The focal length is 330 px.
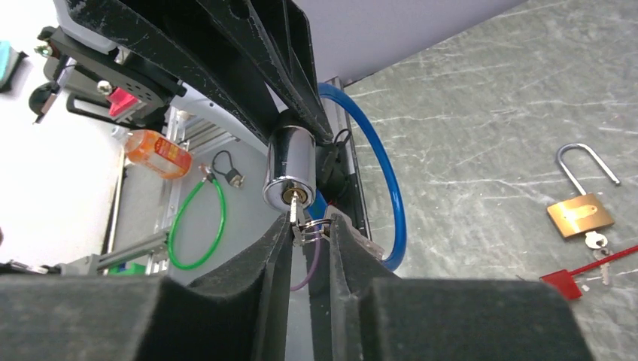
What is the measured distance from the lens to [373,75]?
734mm

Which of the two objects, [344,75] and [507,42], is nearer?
[507,42]

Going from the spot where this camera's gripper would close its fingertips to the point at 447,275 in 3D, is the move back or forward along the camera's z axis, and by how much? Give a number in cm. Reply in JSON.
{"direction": "forward", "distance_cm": 32.5}

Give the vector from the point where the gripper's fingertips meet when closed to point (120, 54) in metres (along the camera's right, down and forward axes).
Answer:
(-0.233, -0.164, 0.227)

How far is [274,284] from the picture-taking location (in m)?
0.077

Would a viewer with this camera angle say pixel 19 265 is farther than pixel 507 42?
Yes

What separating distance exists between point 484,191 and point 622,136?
0.189 m

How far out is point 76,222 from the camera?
2368 mm

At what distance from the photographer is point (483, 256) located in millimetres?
462

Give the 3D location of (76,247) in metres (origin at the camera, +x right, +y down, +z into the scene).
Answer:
(-1.767, 0.489, 2.296)

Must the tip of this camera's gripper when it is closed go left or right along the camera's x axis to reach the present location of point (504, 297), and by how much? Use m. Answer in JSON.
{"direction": "right", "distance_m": 0.023}

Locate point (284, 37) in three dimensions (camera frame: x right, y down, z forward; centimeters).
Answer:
(-2.1, -7.4, 17.0)

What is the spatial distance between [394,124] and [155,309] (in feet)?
2.106

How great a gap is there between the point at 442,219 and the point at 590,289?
197mm

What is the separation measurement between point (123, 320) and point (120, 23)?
5.90 inches

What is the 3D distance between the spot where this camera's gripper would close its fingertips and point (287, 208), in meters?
0.013

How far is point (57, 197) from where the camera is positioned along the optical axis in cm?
231.3

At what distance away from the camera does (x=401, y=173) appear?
58.4 cm

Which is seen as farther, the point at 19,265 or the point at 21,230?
the point at 21,230

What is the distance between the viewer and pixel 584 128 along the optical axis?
47.3 cm

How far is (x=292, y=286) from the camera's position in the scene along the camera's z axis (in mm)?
584

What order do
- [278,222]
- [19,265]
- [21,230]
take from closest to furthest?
1. [278,222]
2. [19,265]
3. [21,230]

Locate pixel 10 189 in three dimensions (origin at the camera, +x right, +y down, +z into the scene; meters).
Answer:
(-1.997, 0.064, 2.055)

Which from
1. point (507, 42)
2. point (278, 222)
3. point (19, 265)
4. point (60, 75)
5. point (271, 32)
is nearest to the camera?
point (278, 222)

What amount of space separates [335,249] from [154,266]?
0.847 metres

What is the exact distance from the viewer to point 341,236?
0.111 metres

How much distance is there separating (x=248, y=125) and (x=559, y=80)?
1.834ft
